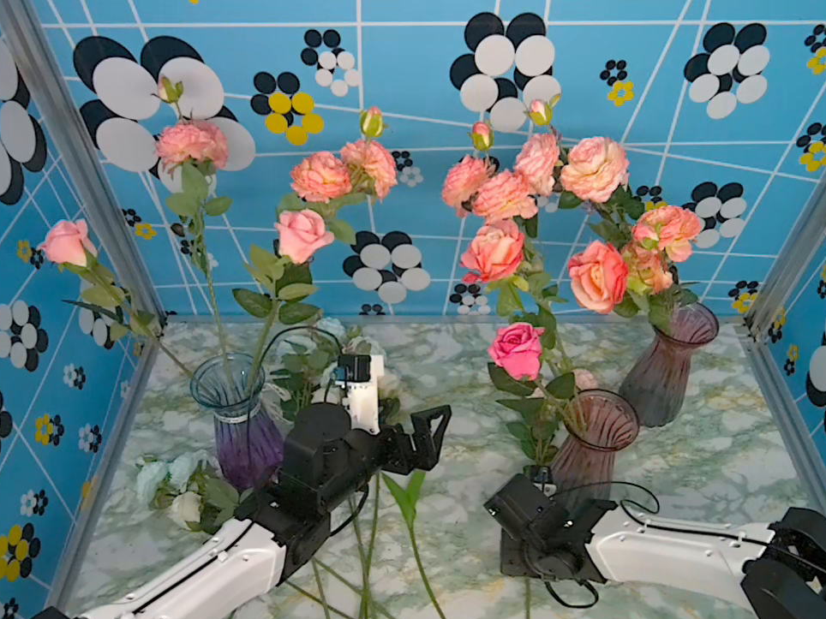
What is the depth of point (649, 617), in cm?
87.2
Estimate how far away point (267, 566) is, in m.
0.574
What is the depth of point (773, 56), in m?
0.881
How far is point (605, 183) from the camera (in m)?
0.745
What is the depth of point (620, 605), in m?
0.883
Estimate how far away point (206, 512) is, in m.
0.928
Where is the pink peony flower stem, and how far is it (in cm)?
(540, 162), 74.7 cm
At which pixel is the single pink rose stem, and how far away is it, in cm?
(598, 271), 68.7 cm
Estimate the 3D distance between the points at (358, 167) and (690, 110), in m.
0.540
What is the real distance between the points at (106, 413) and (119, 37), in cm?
59.8
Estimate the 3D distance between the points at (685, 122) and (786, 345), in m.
0.490
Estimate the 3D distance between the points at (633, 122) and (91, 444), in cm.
101.3
